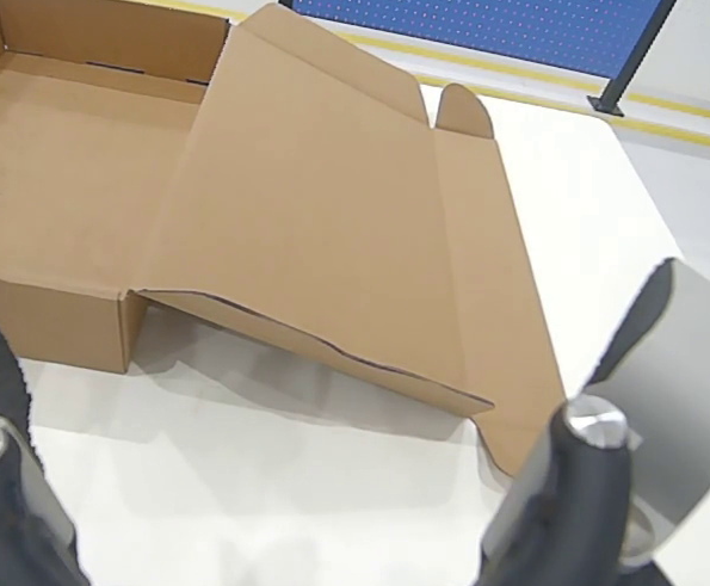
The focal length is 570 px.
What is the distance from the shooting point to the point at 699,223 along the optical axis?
2.048m

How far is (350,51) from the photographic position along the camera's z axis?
521 millimetres

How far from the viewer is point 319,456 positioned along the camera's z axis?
1.003 feet

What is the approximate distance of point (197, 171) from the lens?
0.332 m

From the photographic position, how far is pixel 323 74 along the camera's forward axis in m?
0.492

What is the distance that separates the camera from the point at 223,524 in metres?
0.271

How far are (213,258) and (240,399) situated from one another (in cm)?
8.1

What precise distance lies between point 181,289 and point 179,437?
0.083 metres

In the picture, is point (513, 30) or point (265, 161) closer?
point (265, 161)

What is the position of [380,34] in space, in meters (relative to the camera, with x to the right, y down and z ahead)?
(0.113, -1.113, 2.437)

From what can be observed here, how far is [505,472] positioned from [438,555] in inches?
2.21

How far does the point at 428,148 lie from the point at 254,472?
0.329m

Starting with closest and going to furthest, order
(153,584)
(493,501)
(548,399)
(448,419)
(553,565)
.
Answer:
1. (553,565)
2. (153,584)
3. (493,501)
4. (448,419)
5. (548,399)

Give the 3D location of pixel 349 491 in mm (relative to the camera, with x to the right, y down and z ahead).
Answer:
(-3, 102, 298)

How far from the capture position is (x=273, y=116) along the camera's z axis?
40.7 centimetres

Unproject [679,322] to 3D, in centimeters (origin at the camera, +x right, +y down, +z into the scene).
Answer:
(5.1, 0.5, 9.5)

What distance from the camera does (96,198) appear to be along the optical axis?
38.6 cm

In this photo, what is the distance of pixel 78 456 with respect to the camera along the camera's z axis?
10.73 inches

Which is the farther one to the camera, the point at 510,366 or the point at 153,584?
the point at 510,366

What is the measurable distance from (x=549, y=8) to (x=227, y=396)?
2513 mm

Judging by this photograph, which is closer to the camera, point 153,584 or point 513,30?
point 153,584

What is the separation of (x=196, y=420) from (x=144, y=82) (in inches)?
13.35

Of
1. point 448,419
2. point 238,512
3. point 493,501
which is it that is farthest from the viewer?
point 448,419
